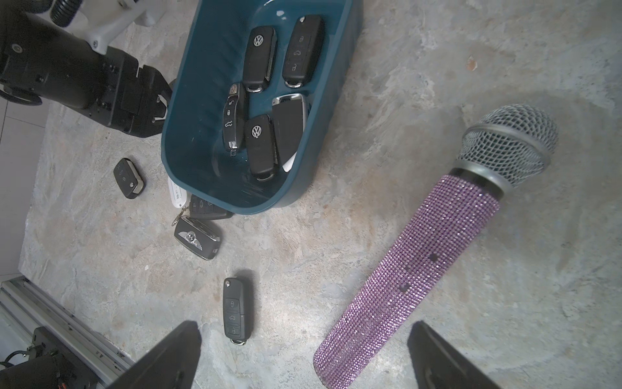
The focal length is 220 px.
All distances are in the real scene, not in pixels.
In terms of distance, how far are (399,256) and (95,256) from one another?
498mm

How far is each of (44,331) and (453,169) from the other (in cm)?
70.6

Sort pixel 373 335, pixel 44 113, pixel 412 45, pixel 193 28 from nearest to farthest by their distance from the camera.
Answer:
pixel 373 335 < pixel 412 45 < pixel 193 28 < pixel 44 113

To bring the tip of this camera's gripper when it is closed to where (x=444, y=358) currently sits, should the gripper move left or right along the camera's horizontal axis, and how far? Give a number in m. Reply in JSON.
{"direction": "right", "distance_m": 0.046}

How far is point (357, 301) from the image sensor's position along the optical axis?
0.18m

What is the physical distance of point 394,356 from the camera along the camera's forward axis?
196 mm

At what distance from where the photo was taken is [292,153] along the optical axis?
236 millimetres

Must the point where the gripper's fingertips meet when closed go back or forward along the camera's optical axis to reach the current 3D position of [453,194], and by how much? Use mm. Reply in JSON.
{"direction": "forward", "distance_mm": 57}

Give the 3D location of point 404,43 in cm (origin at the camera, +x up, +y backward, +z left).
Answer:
(14.4, -21.0, -9.8)

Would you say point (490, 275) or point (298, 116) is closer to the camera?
point (490, 275)

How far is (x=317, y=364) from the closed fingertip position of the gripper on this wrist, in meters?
0.12

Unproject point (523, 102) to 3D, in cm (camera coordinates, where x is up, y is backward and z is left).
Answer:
(7.5, -17.3, -17.5)

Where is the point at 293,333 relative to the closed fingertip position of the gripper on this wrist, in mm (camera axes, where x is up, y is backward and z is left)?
(-79, -138, 10)

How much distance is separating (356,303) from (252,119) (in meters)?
0.21

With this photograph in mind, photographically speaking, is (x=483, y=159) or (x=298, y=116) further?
(x=298, y=116)

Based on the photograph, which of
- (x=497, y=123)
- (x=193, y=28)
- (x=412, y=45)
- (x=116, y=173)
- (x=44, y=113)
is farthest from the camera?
(x=44, y=113)

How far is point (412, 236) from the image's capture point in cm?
16.4

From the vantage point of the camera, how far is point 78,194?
0.43 metres

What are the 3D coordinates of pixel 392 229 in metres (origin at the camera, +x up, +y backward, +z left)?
(-0.023, -0.203, -0.083)

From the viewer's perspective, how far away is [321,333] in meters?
0.22

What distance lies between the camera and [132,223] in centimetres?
35.3

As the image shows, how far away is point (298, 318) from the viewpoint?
9.14 inches

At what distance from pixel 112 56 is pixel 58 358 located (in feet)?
1.57

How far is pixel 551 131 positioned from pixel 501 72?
0.259 feet

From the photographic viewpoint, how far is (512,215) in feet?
0.56

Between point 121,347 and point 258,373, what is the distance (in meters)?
0.25

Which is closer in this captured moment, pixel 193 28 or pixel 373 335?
pixel 373 335
